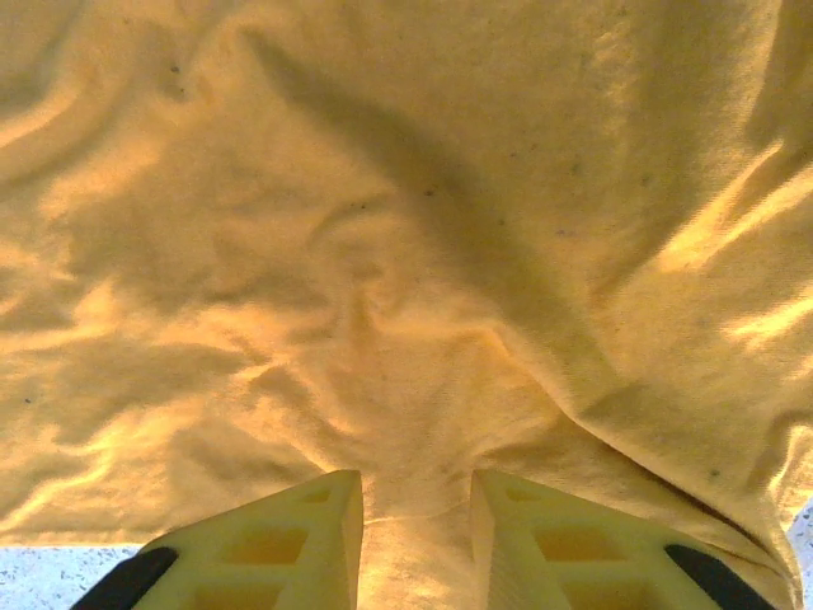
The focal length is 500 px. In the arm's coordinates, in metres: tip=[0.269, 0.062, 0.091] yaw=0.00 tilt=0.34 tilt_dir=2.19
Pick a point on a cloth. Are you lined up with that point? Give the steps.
Cloth: at (407, 318)
Where the gripper would land: (462, 369)
Offset right in the picture ≈ -0.019 m
Offset up in the picture ≈ 0.017 m
Picture right, in the arm's axes = (cos(yaw), sin(yaw)) = (cos(0.00), sin(0.00)) = (1.000, 0.000)
Picture up, in the arm's axes = (-sin(yaw), cos(yaw)) = (0.000, 1.000)
Move = offset right × picture right + offset up × picture up = -0.019 × (1.000, 0.000) + 0.017 × (0.000, 1.000) = (-0.019, 0.017) m
New position = tip + move = (0.269, 0.062) + (-0.019, 0.017) = (0.250, 0.079) m
Distance to move = √((-0.019)² + 0.017²) = 0.025 m
Lined up (within 0.02 m)? 0.025 ≥ 0.02, so no
